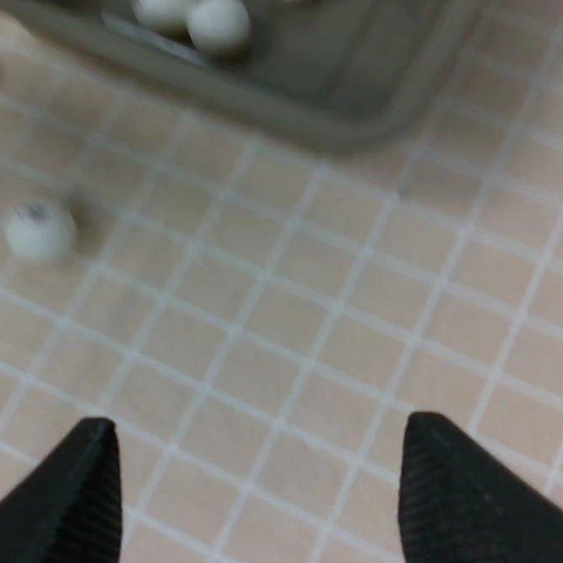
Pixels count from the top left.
Operator: From the camera's view, which of right or left makes the statement 'the matte white ball near (42, 231) lies to the ___ of the table tennis ball near (220, 27)' untrue?
A) left
B) right
Robot: B
Operator: If a tool must reach the matte white ball near (42, 231) from the side facing the table tennis ball near (220, 27), is that right or left, from the camera's view?
A) left
B) right
Robot: B
